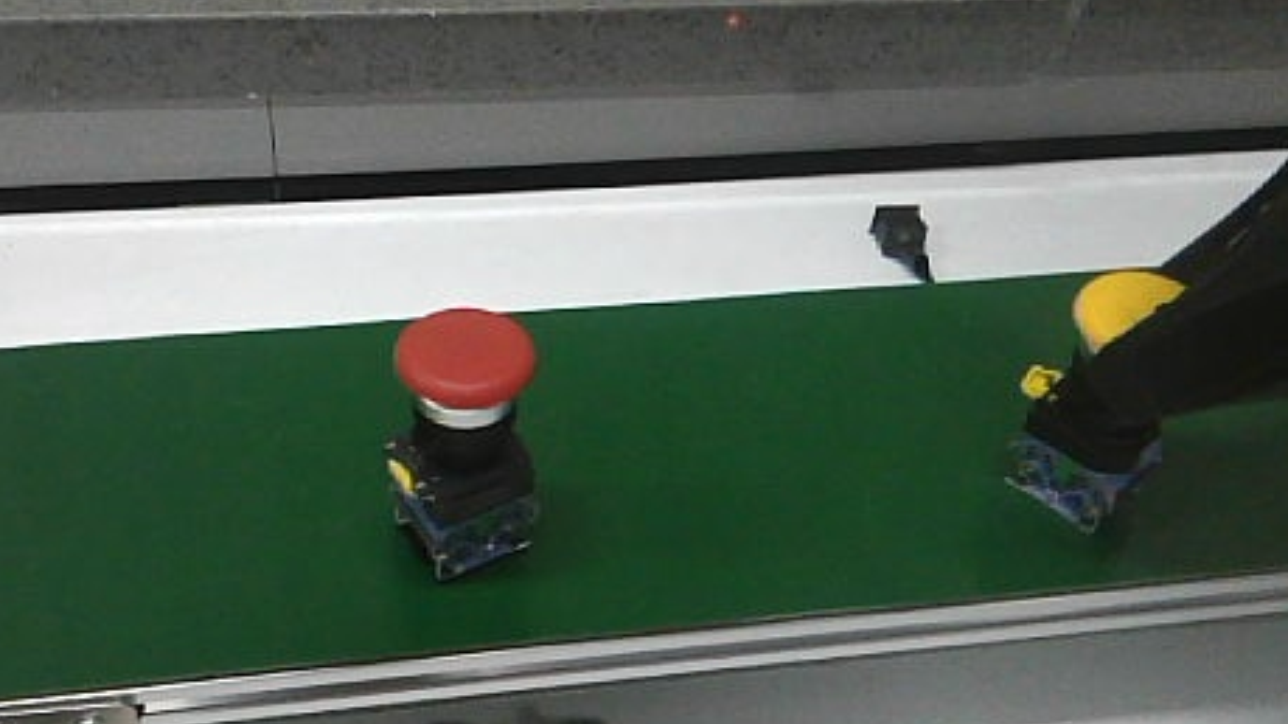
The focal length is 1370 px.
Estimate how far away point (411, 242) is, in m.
0.63
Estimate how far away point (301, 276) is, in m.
0.61
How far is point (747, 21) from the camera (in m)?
0.61
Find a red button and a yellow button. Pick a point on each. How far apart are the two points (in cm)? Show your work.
Red button: pixel (464, 360), depth: about 35.3 cm
Yellow button: pixel (1112, 304), depth: about 38.9 cm
Difference across the image: about 18.2 cm
Depth difference = 38.9 - 35.3 = 3.6 cm
Straight-line distance = sqrt(difference across the image^2 + depth difference^2) = sqrt(18.2^2 + 3.6^2) = 18.6 cm
